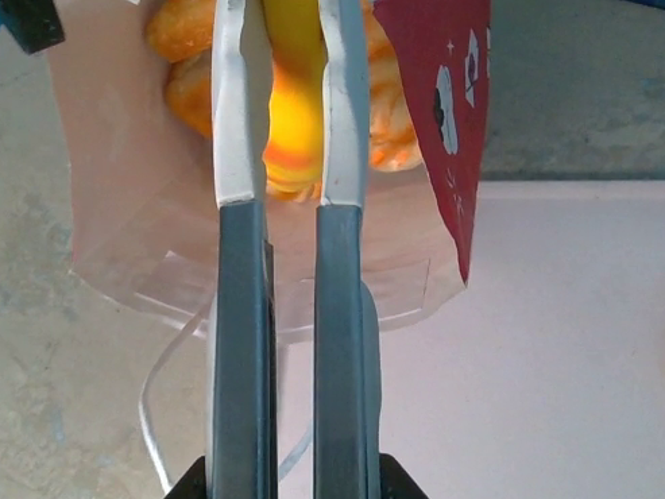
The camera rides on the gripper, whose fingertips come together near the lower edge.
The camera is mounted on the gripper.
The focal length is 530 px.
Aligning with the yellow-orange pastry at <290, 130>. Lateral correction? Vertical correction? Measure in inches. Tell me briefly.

Approximately 0.1 in left and 1.9 in up.

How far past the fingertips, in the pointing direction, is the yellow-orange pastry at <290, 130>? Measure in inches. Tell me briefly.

About 3.2 in.

